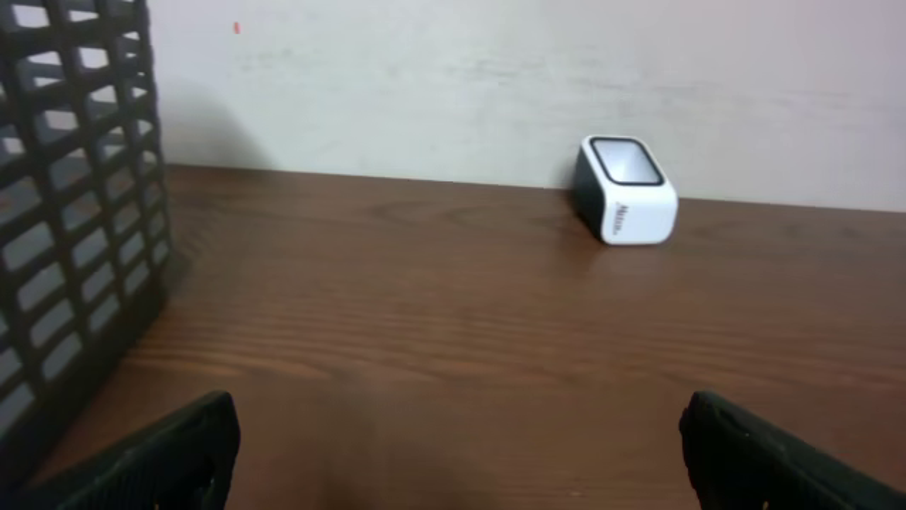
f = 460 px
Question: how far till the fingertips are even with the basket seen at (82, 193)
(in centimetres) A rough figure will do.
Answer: 15

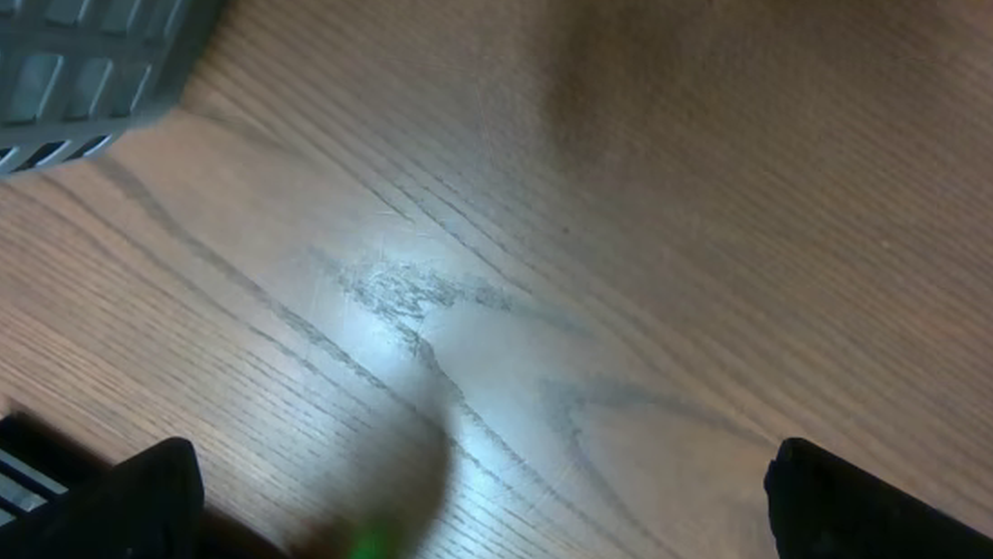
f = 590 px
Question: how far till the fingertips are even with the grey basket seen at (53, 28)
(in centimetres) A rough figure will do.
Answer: 10

